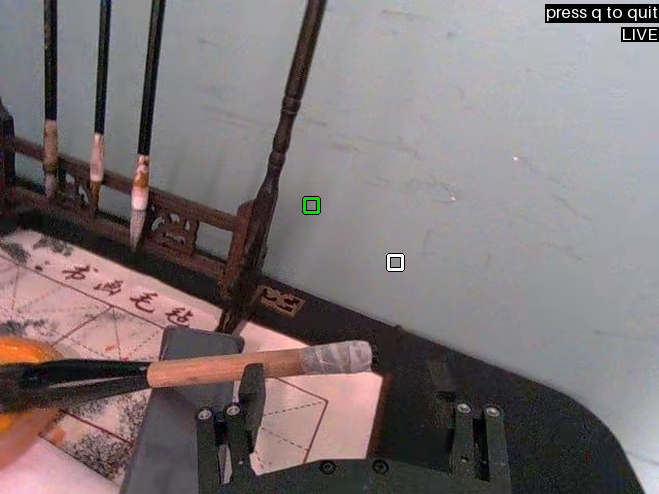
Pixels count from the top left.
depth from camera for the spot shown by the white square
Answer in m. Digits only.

0.42

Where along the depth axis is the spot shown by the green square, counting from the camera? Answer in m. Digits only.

0.42

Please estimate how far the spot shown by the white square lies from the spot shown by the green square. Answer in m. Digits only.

0.11

